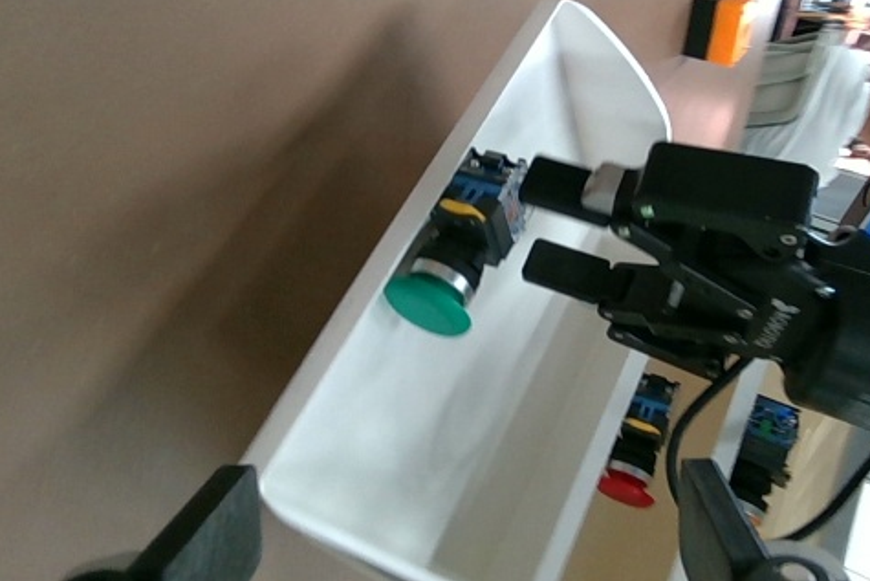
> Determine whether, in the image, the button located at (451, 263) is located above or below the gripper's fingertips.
Above.
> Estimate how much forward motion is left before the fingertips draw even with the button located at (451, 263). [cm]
13.1 centimetres.
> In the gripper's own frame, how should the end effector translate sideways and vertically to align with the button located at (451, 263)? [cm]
1.7 centimetres left; 2.8 centimetres up.
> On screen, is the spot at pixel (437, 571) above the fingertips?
No.
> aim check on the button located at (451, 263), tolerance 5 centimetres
Yes.
